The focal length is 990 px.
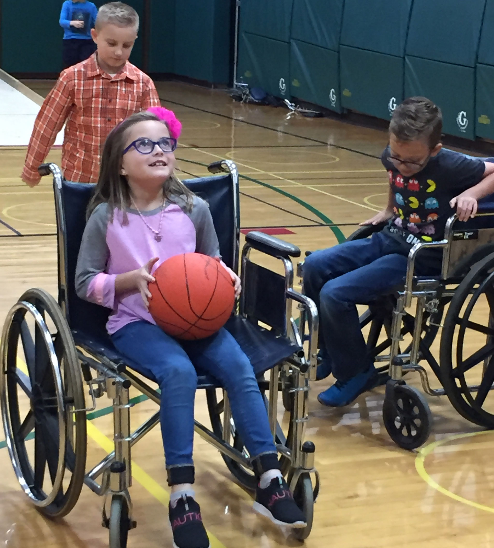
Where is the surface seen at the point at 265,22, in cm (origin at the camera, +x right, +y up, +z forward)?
(20, 276, 1084)

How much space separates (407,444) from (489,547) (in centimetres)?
54

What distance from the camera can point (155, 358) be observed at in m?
2.21

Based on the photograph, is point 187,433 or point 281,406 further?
point 281,406

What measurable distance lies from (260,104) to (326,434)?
8361 millimetres

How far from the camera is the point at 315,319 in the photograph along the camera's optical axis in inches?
88.0

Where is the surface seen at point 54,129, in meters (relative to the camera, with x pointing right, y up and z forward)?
(-0.65, 0.49, 3.37)

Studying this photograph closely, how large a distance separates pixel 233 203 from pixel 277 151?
5.47 meters

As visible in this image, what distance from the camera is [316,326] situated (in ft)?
7.33

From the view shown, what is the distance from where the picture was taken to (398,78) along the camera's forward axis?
28.9 feet

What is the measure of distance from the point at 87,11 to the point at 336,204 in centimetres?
440

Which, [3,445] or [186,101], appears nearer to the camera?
[3,445]

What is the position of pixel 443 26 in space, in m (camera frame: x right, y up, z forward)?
(1.63, 2.06, 8.20)

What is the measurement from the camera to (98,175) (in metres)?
2.68

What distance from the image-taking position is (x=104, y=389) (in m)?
2.16

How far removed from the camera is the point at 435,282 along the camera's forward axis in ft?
9.24

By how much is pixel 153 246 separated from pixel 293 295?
36 centimetres

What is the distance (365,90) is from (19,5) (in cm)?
503

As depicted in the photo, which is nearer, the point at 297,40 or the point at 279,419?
the point at 279,419

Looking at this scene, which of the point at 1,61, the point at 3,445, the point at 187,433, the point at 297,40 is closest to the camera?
the point at 187,433

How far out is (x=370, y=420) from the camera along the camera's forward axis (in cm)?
300

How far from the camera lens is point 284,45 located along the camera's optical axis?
10.5 m

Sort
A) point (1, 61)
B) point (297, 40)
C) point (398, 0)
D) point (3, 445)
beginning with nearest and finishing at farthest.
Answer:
point (3, 445)
point (398, 0)
point (297, 40)
point (1, 61)
